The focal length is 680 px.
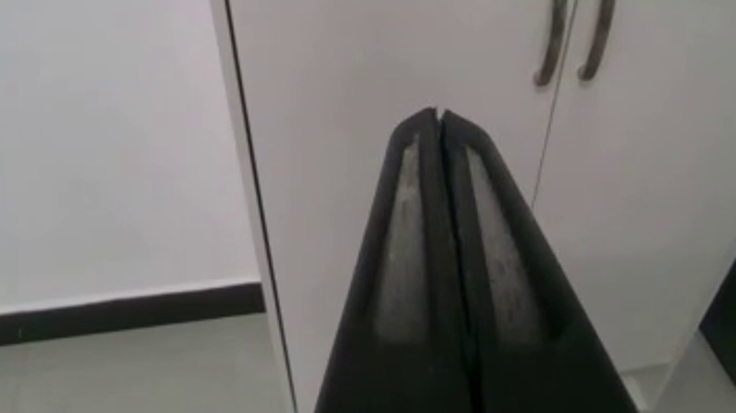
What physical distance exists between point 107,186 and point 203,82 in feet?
0.703

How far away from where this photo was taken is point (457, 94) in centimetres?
52.9

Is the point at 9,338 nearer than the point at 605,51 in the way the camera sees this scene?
No

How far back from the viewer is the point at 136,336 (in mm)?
1119

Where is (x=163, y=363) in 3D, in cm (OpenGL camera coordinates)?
(-31.6, -24.3, -108.5)

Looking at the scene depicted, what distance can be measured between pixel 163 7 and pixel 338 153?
1.085ft

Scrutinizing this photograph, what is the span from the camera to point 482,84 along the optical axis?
527 millimetres

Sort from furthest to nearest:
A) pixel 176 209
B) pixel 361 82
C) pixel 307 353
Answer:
1. pixel 176 209
2. pixel 307 353
3. pixel 361 82

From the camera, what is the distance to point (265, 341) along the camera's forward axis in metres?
1.108

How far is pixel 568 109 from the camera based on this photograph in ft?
1.844

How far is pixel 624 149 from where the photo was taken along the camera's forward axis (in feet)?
2.004

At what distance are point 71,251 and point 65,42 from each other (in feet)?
1.144

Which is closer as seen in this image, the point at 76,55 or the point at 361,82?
the point at 361,82

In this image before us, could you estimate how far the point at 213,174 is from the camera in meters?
0.926

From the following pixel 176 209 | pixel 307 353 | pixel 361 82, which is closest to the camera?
pixel 361 82

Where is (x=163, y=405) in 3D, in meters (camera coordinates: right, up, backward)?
(-0.304, -0.295, -1.045)

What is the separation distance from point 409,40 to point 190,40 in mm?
380

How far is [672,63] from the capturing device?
54.7 centimetres

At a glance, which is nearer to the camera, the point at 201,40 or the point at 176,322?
the point at 201,40

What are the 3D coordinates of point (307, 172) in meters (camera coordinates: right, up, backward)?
(-0.049, 0.029, -0.558)

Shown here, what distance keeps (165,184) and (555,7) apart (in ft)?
2.017

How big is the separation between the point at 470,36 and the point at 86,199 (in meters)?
0.633

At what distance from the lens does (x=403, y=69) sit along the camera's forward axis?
19.81 inches
